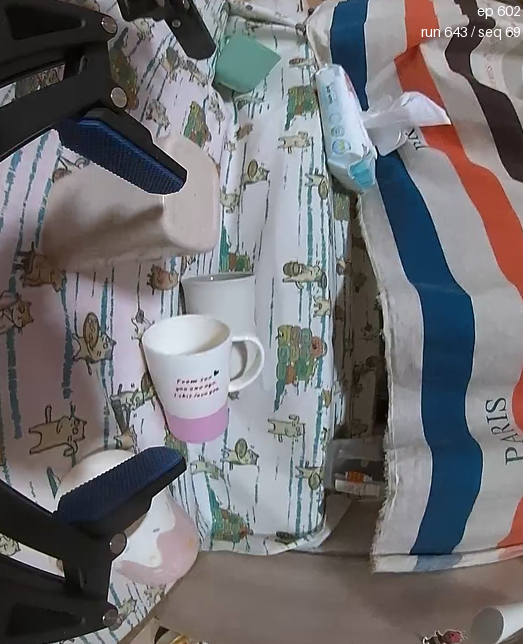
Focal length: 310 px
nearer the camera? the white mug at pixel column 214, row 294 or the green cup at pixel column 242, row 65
white mug

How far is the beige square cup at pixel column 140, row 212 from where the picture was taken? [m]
0.135

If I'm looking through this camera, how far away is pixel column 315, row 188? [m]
0.376

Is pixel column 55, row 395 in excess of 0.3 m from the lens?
no

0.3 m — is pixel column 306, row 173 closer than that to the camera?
no

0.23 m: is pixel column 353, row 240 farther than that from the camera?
yes

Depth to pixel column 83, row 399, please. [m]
0.189

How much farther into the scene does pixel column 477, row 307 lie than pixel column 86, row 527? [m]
0.230

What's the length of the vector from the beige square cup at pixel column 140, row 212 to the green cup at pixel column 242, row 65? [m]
0.404

